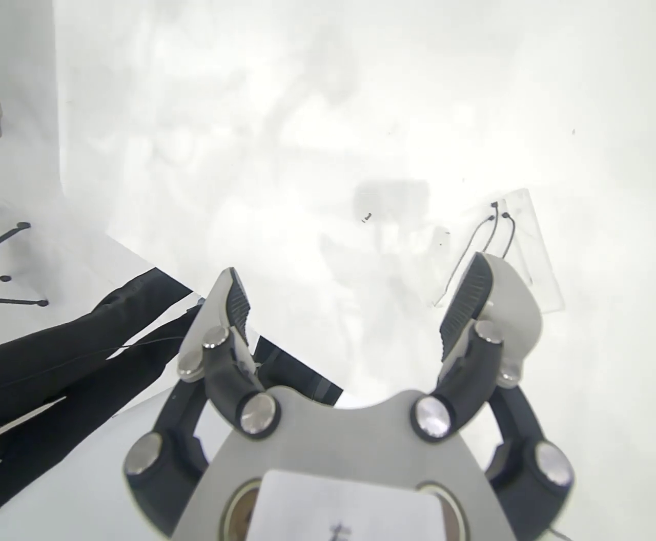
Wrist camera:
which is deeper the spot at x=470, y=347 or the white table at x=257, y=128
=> The white table at x=257, y=128
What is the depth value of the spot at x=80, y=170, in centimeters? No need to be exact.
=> 34 cm
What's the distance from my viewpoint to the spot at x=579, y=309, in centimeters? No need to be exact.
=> 19 cm
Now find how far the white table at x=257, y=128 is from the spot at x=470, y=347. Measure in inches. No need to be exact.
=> 11 in
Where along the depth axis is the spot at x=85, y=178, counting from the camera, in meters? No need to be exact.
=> 0.33 m
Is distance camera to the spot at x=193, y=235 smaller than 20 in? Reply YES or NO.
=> YES
